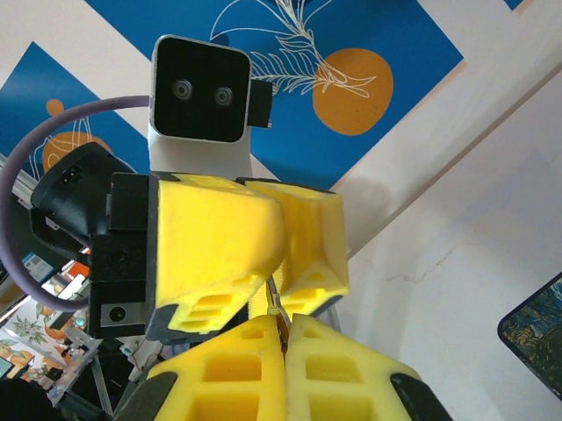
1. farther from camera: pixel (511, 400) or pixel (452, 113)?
Pixel (452, 113)
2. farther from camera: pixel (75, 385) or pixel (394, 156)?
Pixel (75, 385)
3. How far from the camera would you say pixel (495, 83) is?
67.8 centimetres
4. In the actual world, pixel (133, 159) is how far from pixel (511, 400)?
72.2 centimetres
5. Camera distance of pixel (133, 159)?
72.5 centimetres
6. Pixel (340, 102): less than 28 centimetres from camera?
No
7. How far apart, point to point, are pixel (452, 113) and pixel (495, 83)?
9.7 centimetres
